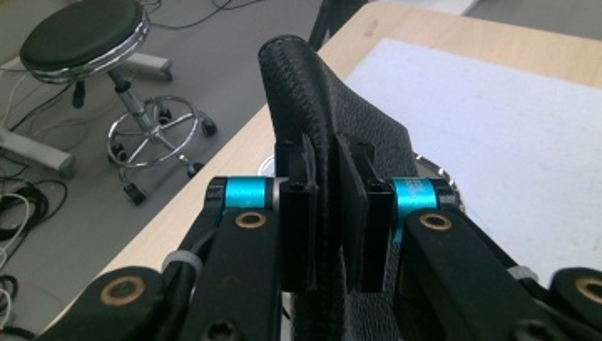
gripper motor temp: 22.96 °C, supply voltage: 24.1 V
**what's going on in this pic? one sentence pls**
A black robot gripper with blue cylindrical parts is pinching a dark, textured, leather-like item above a light wood table, with a round wheeled stool on the grey floor behind.

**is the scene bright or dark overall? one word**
Bright

**distance from camera to the point at 336,119 (cm)?**
12.8 centimetres.

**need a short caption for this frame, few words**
Gripper holding a black leather-like item

**From where this photo was taken, how far away is pixel 509,104 (cm)?**
37.4 centimetres.

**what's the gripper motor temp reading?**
The gripper motor temperature is 22.96 °C.

